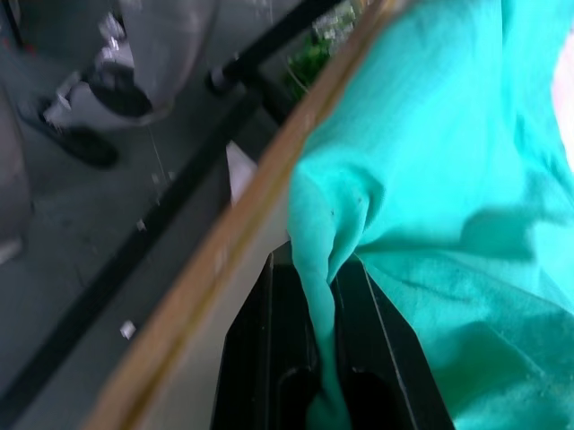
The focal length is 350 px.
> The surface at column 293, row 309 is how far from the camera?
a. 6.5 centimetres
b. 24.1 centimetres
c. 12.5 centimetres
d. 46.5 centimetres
a. 6.5 centimetres
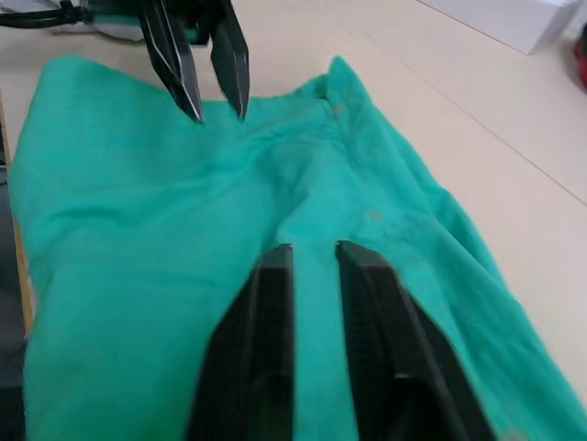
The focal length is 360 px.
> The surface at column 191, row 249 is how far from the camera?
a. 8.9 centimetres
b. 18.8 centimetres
b. 18.8 centimetres
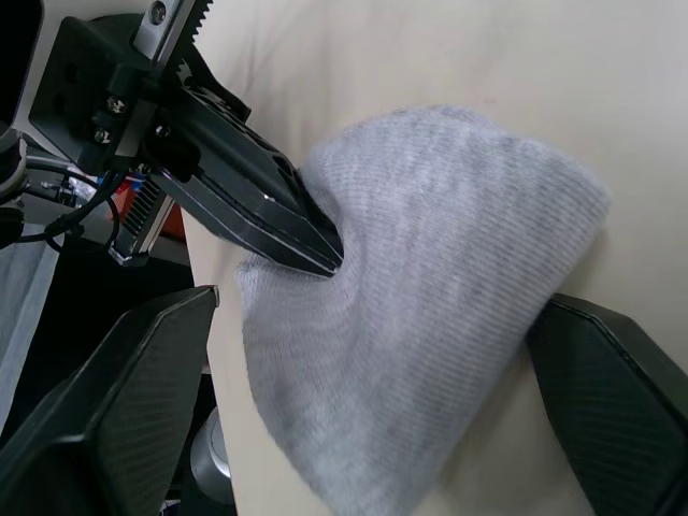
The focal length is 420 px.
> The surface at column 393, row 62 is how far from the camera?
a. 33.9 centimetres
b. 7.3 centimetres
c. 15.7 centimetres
c. 15.7 centimetres
